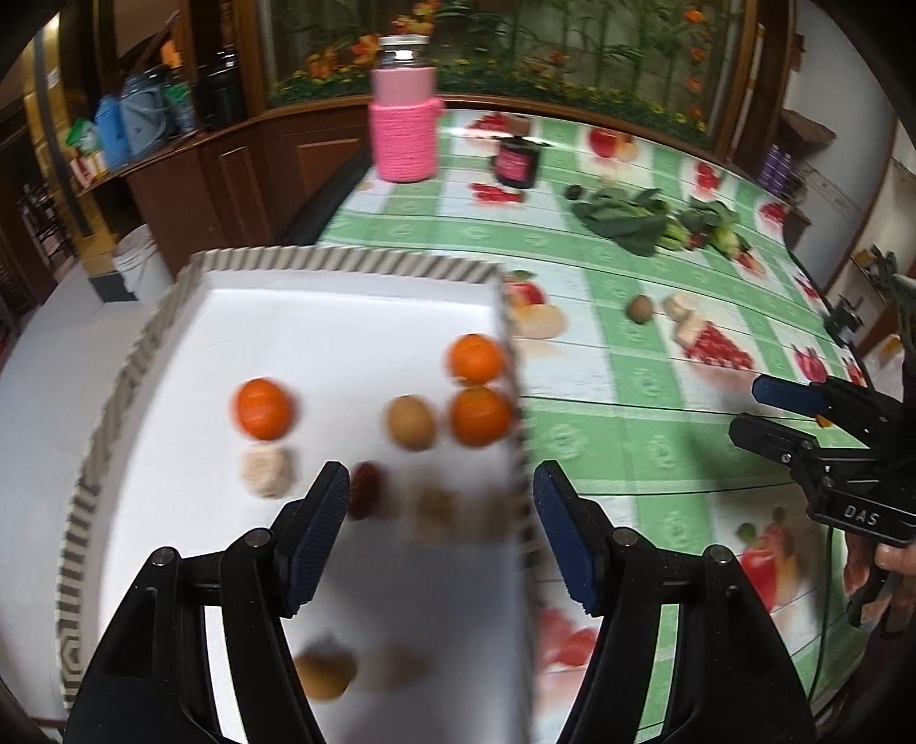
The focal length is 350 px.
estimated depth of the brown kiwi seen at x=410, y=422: 16.3 centimeters
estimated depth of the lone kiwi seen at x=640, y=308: 23.6 centimeters
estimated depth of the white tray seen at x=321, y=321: 22.0 centimeters
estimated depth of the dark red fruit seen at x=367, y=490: 15.4 centimeters
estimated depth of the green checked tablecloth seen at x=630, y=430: 19.3 centimeters
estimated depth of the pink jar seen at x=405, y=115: 30.3 centimeters
